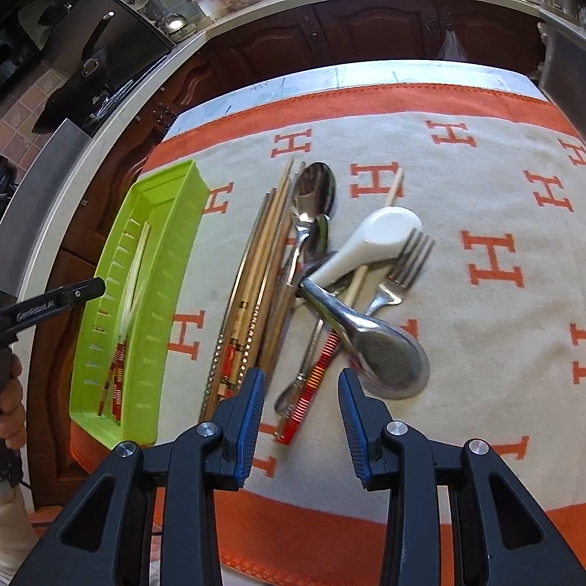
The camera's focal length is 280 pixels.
Q1. If the green tray seen at (x=186, y=192) must leave the photo by the nearest side, which way does it travel, right or left?
A1. left

Q2. For someone looking through this camera's viewfinder, is the green tray seen at (x=186, y=192) on their left or right?
A2. left

Q3. If you rotated this photo by 180 degrees, would the fork seen at (x=391, y=290) be the higher of the two, compared with the chopstick seen at (x=286, y=428)?
A3. no

Q4. To centre the cloth seen at (x=527, y=312) in the photo, should the cloth seen at (x=527, y=312) be slid right or left, as seen from the camera?
A4. left

Q5. Which way, left or right in the image, would the chopstick seen at (x=286, y=428) be shoved if the fork seen at (x=391, y=290) were pushed straight into it?
A5. left

Q6. Should the operator aim the camera further right or left to push the cloth seen at (x=527, y=312) out of the frame sooner?
A6. left

